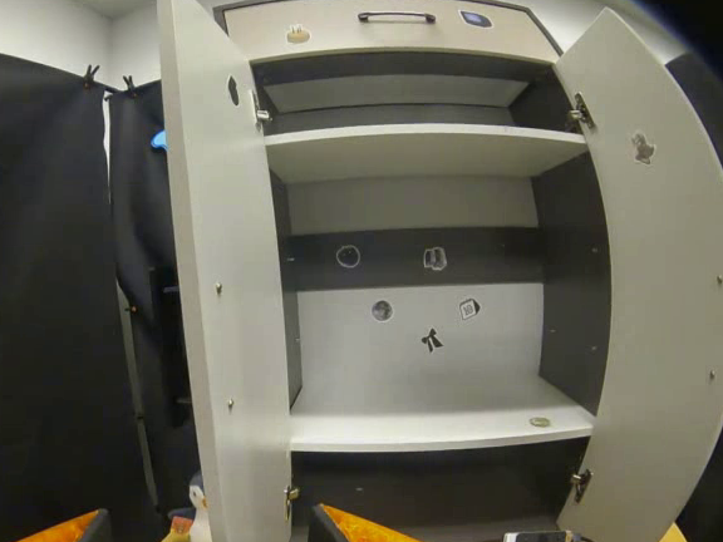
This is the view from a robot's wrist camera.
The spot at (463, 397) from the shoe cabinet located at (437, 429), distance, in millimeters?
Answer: Roughly 169 mm
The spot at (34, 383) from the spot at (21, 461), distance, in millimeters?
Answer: Roughly 219 mm
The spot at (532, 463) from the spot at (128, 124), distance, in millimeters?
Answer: Roughly 1425 mm
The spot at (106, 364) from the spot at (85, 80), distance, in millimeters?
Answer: Roughly 970 mm
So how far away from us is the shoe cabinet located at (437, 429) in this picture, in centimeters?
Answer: Roughly 53.5 cm
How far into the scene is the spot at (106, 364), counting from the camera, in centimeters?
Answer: Roughly 88.0 cm
